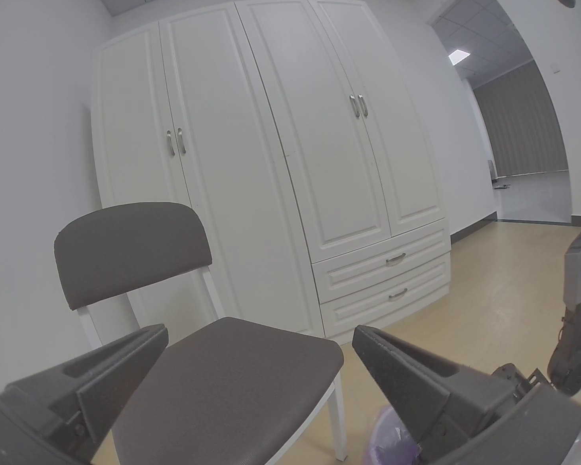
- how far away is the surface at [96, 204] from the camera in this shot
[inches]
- approximately 31.7 in
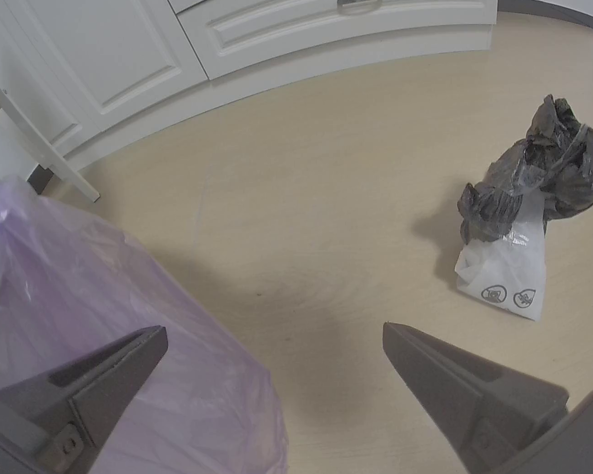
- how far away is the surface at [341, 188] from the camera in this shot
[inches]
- approximately 12.7 in
